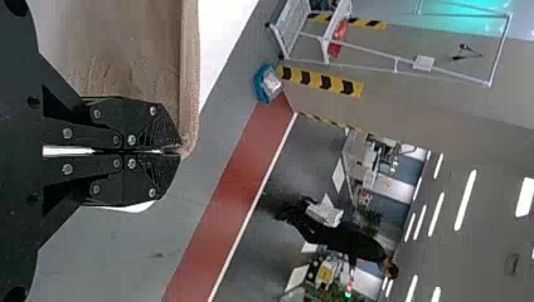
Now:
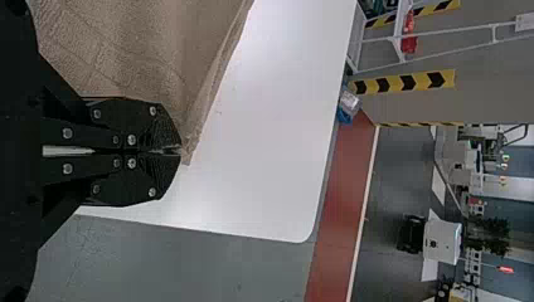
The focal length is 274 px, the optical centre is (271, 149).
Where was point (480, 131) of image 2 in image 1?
[383, 138]
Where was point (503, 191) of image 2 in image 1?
[387, 191]
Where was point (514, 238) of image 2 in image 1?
[382, 228]
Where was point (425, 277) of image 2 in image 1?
[305, 249]
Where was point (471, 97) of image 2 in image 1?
[370, 111]
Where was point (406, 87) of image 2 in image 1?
[323, 86]
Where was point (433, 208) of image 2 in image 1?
[329, 194]
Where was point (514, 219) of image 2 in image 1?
[389, 214]
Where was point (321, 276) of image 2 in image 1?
[207, 236]
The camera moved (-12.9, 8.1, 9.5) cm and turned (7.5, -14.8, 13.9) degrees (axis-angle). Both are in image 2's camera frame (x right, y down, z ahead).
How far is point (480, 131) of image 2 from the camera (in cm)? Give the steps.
Match in image 1: (383, 138)
Lens distortion: small
Without the rotation = (383, 138) rotated by (-7.5, 14.8, -13.9) degrees = (474, 135)
Parallax in x = 474 - 480 = -6 px, too small to triangulate
Depth by eye ~ 813.0 cm
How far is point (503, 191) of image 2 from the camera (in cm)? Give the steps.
Match in image 1: (387, 191)
Lens distortion: small
Without the rotation = (387, 191) rotated by (-7.5, 14.8, -13.9) degrees = (501, 194)
Parallax in y = 194 - 191 = 3 px, too small to triangulate
Depth by eye ~ 1072.2 cm
